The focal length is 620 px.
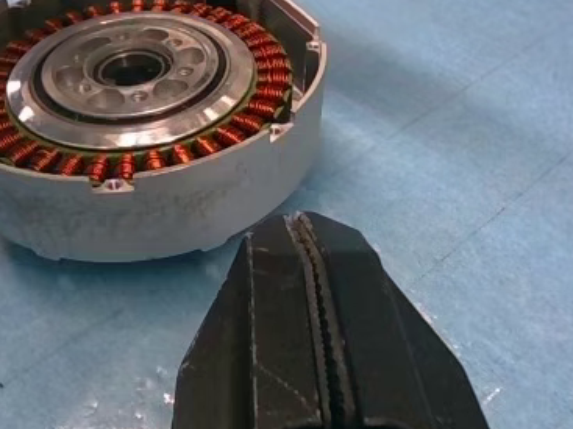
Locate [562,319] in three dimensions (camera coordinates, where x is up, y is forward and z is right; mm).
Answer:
(-22, 142, 59)

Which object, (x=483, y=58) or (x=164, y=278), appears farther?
(x=483, y=58)

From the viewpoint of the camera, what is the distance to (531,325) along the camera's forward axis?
0.141 m

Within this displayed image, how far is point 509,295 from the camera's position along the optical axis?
146 millimetres

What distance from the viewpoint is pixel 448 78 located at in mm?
201

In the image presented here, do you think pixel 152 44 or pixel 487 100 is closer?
pixel 152 44

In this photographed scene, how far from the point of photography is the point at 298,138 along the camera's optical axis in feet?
0.464

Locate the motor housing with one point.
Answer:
(131, 127)

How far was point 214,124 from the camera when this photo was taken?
141 mm

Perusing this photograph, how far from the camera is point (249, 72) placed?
0.503 ft

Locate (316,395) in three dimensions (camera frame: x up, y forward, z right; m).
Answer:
(-0.018, 0.065, 0.003)

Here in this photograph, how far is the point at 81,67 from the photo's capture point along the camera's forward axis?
15.2cm

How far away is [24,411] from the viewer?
12.2cm

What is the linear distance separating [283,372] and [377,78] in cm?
15.1

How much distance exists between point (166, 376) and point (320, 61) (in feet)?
0.262

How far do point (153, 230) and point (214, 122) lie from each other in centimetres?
2.9

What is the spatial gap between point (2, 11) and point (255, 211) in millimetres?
93

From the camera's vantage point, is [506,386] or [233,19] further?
[233,19]
